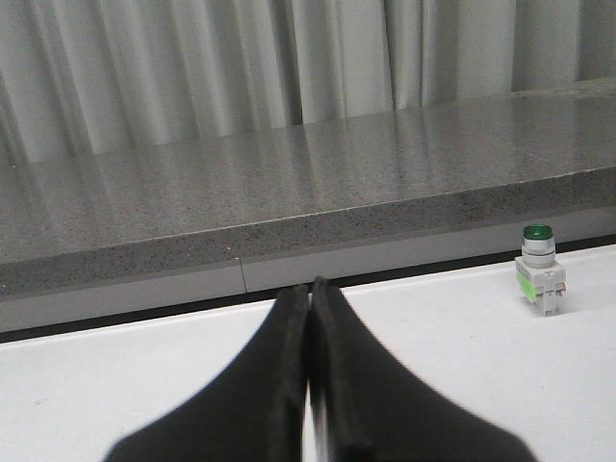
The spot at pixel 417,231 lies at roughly 0.523 m from the camera.
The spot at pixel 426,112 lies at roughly 1.025 m from the camera.
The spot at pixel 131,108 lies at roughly 1.103 m from the camera.
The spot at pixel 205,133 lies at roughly 1.137 m from the camera.
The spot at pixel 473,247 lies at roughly 0.544 m from the camera.
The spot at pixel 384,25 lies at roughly 1.043 m from the camera.
